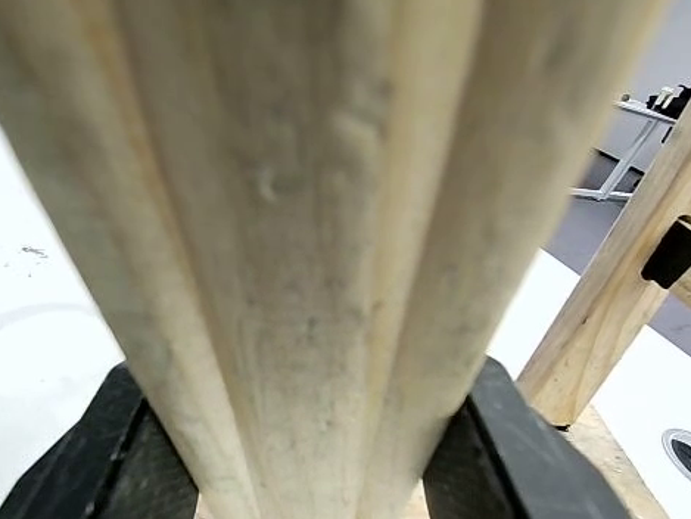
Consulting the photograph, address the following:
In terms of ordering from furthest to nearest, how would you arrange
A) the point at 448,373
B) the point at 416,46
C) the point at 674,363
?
the point at 674,363
the point at 448,373
the point at 416,46

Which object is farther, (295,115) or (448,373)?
(448,373)

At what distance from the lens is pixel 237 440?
63 millimetres

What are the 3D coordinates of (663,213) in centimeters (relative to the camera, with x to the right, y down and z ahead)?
(12.5, -1.7, 19.0)

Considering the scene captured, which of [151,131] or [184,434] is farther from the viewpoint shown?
[184,434]

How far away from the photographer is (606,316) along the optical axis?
0.21 meters

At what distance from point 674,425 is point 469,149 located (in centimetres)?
33.0

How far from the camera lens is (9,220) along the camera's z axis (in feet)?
0.92

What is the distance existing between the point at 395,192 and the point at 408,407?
0.03 m

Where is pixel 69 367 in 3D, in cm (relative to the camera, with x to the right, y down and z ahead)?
(-13.2, 5.1, 20.2)

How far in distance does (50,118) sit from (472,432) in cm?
5.9

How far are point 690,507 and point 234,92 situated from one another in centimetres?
30.7

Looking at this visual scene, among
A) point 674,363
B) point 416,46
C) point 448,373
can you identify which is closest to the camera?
point 416,46

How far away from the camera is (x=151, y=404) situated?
59 millimetres

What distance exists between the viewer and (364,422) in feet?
0.20

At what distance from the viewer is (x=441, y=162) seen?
0.04 metres

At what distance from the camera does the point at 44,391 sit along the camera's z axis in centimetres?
18.8

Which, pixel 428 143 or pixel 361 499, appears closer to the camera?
pixel 428 143

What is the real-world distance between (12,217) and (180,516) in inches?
11.66

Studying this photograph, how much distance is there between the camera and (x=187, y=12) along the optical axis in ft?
0.11

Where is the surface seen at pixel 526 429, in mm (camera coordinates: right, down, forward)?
(24, 23, 60)

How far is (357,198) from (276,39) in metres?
0.01

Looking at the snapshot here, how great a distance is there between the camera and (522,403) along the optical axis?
64 mm
